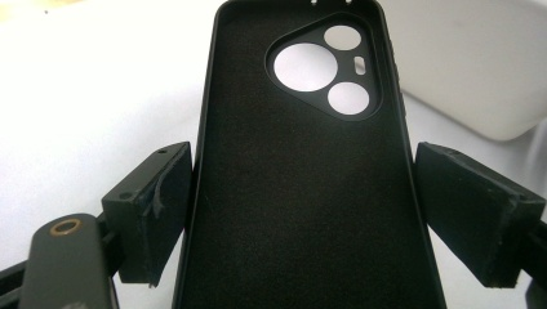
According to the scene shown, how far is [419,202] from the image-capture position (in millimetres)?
84

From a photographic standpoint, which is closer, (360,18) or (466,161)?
(466,161)

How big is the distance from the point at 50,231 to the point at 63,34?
0.779 feet

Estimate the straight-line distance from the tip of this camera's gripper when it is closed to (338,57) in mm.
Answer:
45

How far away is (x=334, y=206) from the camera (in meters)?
0.083

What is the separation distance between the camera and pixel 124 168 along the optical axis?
164 millimetres

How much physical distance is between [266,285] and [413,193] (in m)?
0.051

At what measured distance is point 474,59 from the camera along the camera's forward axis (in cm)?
18.8

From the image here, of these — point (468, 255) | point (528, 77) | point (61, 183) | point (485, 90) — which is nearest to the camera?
point (468, 255)

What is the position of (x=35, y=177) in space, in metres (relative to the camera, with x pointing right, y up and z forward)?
(-0.131, -0.012, 0.153)

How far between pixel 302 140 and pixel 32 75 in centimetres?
21.3

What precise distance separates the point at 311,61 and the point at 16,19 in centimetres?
24.7

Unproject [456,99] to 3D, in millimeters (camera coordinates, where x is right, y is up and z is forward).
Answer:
(139, 42, 212)

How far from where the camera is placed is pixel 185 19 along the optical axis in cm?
26.3

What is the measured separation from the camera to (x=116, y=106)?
19.0 cm

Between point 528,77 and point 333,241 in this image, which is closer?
point 333,241

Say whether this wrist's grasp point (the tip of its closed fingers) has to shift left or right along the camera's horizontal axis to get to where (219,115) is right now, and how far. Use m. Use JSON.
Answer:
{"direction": "left", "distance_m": 0.029}

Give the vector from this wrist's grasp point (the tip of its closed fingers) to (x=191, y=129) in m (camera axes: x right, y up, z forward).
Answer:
(-0.065, 0.019, 0.076)

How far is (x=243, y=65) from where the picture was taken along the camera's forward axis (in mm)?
109

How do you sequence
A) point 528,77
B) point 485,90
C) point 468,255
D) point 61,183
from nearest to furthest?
point 468,255 < point 61,183 < point 528,77 < point 485,90

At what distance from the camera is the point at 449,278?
152 millimetres

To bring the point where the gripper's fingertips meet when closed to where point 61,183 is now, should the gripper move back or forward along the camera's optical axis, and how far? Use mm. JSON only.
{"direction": "forward", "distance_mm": 41}

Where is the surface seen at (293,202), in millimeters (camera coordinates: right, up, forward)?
(6, -14, 84)

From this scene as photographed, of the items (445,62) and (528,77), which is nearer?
(528,77)

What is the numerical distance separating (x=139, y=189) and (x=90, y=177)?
120 millimetres

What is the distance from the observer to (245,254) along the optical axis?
3.05 inches

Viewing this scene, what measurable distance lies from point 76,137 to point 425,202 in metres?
0.191
